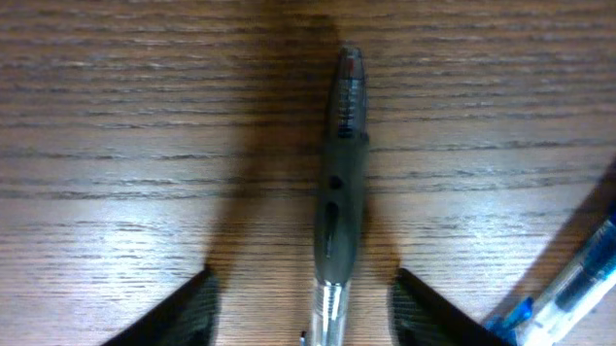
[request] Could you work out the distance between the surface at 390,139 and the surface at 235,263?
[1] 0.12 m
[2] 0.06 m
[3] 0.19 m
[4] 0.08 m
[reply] [2]
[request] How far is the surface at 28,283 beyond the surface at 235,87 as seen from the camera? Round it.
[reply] 0.03 m.
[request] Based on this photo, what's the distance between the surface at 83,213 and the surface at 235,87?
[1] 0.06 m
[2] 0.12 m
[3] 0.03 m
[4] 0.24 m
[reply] [1]
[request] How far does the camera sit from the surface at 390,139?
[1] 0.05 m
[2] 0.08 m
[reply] [2]
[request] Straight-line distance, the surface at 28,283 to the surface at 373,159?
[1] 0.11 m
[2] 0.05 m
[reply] [1]
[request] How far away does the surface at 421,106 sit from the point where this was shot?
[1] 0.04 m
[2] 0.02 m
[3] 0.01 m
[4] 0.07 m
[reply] [4]
